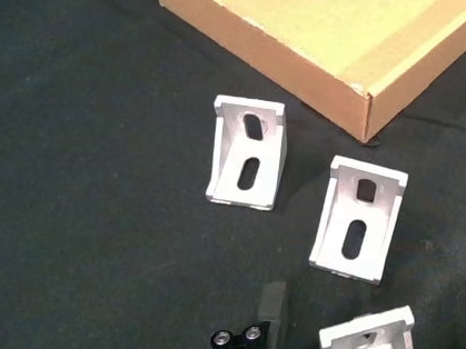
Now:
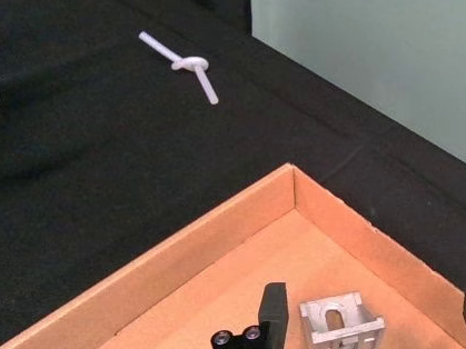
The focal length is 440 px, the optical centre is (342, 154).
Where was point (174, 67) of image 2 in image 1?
out of view
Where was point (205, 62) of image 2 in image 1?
out of view
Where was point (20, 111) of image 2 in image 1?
out of view
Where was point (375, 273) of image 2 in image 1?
out of view
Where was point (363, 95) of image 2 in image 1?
out of view
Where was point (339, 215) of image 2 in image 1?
out of view
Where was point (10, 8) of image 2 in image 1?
out of view
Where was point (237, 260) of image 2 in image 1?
out of view
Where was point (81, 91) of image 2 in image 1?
out of view
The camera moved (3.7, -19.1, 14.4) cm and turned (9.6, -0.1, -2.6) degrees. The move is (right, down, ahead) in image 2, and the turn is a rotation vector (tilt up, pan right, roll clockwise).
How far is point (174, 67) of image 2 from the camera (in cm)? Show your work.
Match in image 1: out of view, so can't triangulate
Estimated depth ≈ 40.6 cm
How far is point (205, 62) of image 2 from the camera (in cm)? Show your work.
Match in image 1: out of view, so can't triangulate
Estimated depth ≈ 40.6 cm
